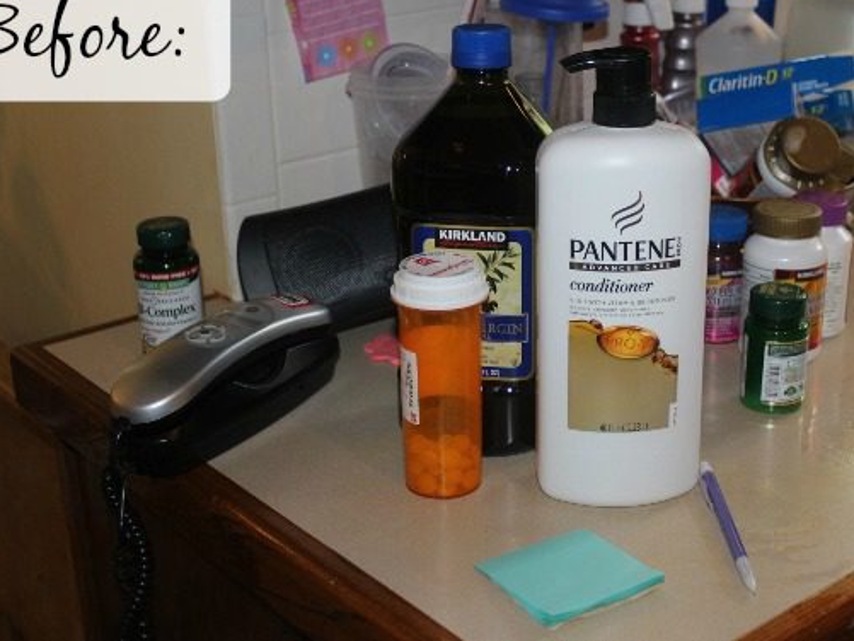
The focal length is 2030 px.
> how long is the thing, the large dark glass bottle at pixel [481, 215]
9.7 inches.
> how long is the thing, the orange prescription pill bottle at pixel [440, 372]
5.4 inches.
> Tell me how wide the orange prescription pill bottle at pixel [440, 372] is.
1.7 inches.
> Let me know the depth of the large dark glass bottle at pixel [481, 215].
46.1 inches.
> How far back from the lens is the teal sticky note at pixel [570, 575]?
41.9 inches.
